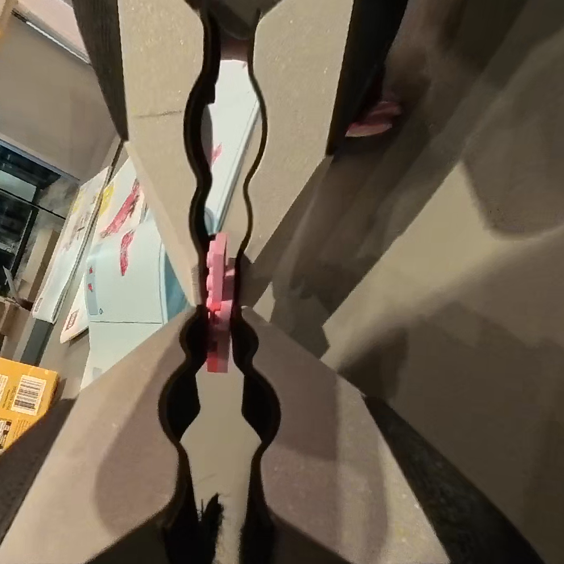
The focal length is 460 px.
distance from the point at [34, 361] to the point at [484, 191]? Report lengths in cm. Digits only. 52.3
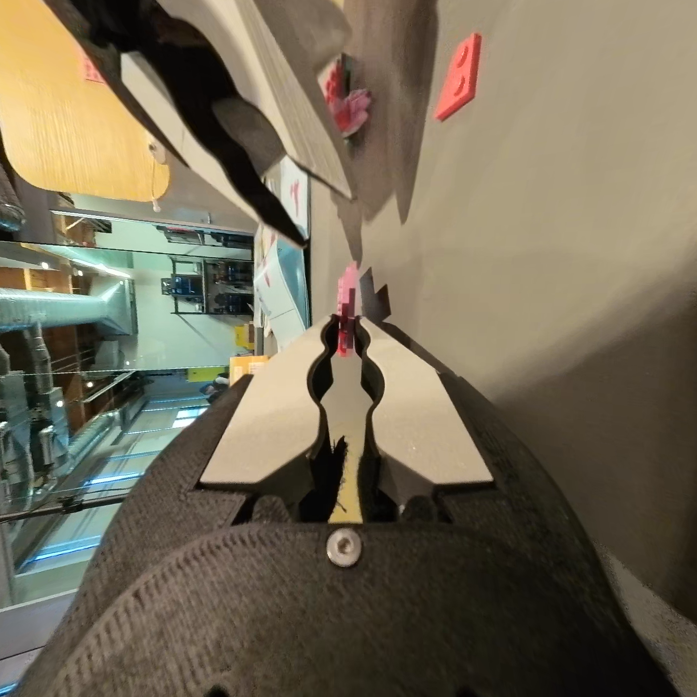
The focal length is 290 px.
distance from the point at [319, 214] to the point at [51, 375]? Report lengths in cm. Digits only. 496.9
